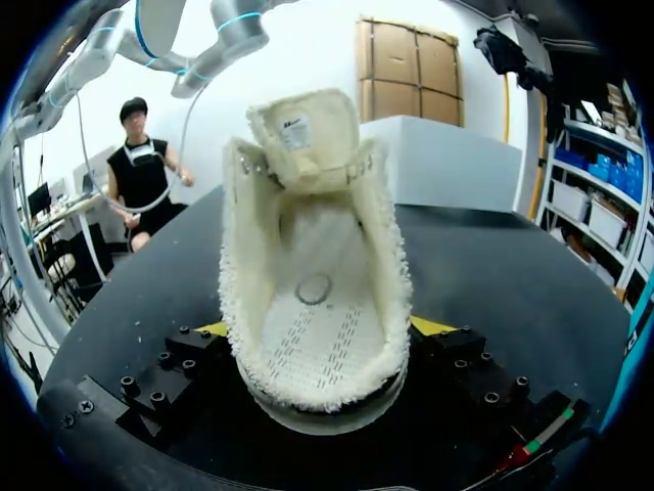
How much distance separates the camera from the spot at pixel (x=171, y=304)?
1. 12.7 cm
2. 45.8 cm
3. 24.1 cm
1.
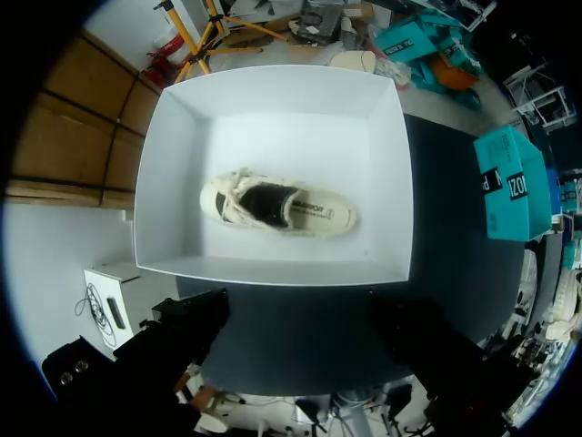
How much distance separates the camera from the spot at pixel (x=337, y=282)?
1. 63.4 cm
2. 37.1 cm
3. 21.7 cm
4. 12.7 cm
3.
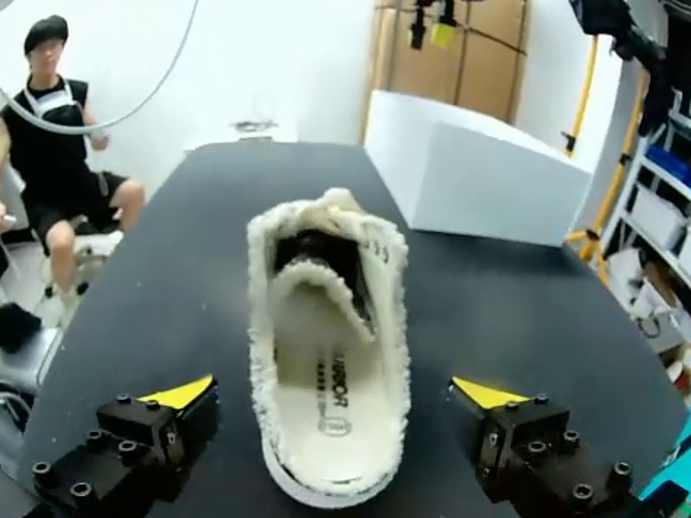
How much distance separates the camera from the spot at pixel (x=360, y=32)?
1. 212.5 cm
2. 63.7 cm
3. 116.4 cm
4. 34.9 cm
3.
